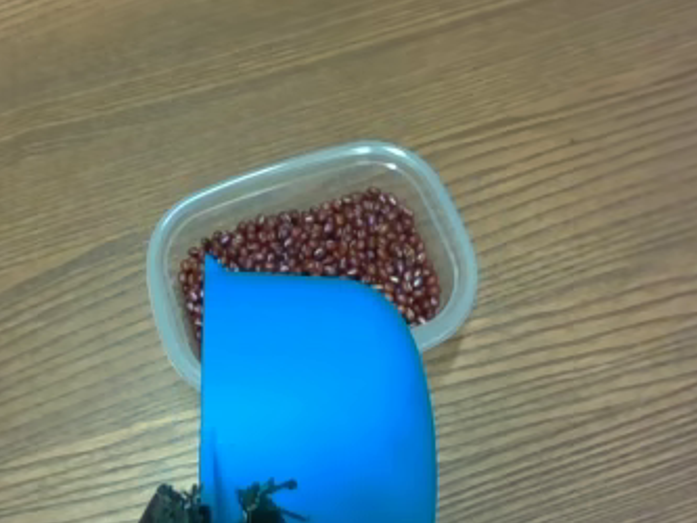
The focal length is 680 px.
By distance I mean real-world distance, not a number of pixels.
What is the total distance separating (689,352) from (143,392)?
12.16 inches

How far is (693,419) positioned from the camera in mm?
397

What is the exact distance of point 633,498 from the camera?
1.245 ft

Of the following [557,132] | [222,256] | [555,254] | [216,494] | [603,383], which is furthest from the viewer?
[557,132]

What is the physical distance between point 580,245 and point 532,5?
182 millimetres

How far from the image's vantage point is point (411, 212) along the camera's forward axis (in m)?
0.380

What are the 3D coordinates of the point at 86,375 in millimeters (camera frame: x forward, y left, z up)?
(384, 156, -68)

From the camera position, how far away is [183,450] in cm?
37.2

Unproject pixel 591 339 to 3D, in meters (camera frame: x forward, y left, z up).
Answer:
(0.411, -0.134, -0.045)

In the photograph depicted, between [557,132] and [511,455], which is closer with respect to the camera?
[511,455]

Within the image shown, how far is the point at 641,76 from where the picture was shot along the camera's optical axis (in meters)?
0.482

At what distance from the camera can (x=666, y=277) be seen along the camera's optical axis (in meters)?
0.428

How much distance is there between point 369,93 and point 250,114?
8.1 cm

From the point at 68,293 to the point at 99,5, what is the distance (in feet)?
0.754

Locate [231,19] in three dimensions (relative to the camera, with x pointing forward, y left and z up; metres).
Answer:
(0.488, 0.086, 0.175)

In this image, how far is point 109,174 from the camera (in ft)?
1.431

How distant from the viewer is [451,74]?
0.477m

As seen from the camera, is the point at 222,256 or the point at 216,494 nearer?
the point at 216,494

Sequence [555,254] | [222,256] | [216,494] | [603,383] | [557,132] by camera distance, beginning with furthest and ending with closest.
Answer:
[557,132] > [555,254] > [603,383] > [222,256] > [216,494]

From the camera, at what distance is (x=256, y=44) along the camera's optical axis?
481 millimetres

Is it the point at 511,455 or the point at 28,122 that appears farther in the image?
the point at 28,122

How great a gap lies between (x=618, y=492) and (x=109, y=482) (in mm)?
274

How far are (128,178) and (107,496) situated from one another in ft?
0.664
